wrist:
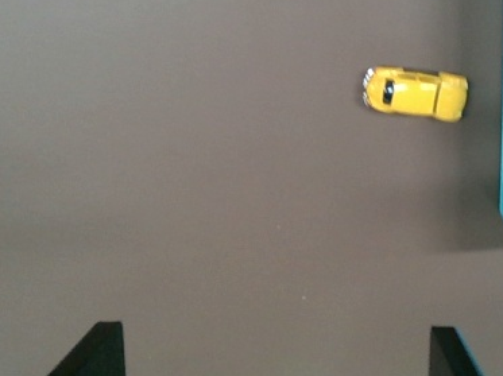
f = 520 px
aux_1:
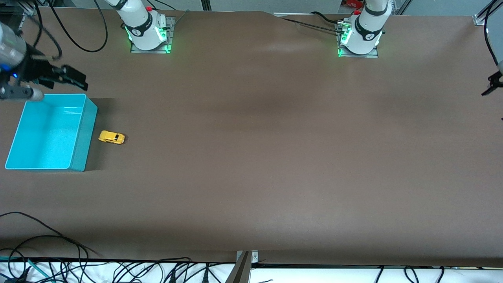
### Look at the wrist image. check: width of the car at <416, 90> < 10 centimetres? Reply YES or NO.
YES

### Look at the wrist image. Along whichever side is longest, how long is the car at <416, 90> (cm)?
11 centimetres

